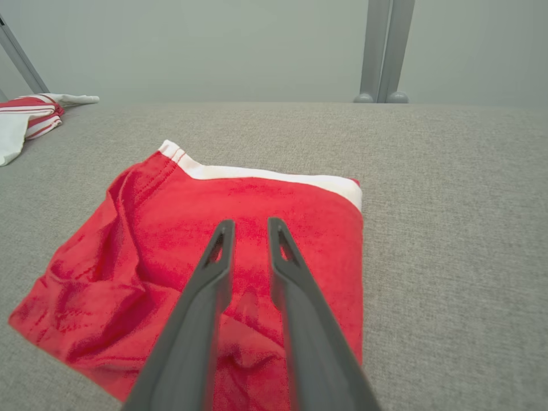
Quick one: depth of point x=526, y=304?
The depth is 6.1 inches.
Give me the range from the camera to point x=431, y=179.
Maybe 8.9 inches.
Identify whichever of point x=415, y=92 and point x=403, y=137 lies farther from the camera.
Point x=415, y=92 sits farther back.
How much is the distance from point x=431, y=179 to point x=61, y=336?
My estimate is 9.8 inches.
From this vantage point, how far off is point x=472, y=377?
Around 5.4 inches.
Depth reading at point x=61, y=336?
It's about 4.1 inches away.
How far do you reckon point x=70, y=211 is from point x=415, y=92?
Straight line: 24.9 inches.
